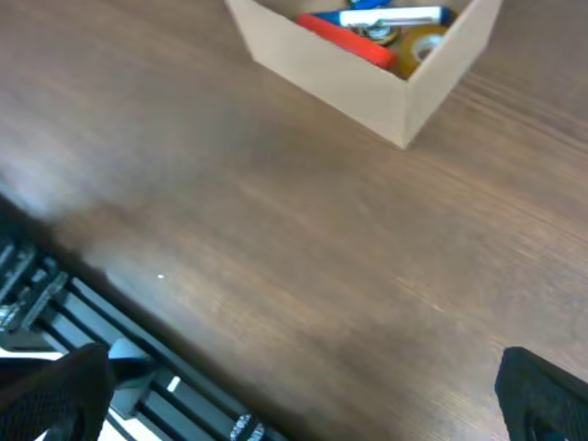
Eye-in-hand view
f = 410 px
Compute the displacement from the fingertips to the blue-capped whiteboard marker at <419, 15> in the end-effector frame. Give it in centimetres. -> Right: 10.2 centimeters, then up: 8.5 centimeters, then forward: 34.6 centimeters
